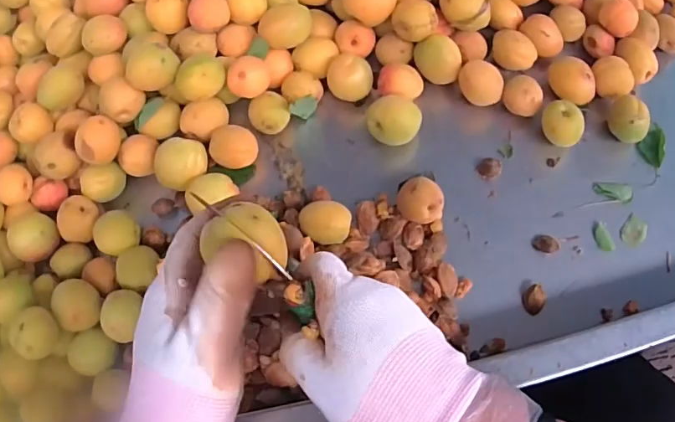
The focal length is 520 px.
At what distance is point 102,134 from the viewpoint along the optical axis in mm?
413

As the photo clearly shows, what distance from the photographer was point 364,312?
24.5 cm

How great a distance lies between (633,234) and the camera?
0.41 meters

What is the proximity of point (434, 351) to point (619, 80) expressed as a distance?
35.9cm

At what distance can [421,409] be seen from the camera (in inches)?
9.05

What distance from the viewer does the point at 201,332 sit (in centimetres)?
23.5

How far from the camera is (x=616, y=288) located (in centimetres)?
39.7

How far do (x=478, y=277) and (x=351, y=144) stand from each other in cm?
16.2

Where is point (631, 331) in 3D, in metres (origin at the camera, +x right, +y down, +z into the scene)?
(0.224, 0.077, 0.336)

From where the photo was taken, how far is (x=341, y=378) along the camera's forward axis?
23.6cm

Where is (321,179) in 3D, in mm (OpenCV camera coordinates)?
(-13, -28, 450)

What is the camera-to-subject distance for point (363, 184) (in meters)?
0.45

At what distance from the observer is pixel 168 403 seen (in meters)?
0.23

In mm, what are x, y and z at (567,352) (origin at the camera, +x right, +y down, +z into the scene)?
(166, 91, 330)
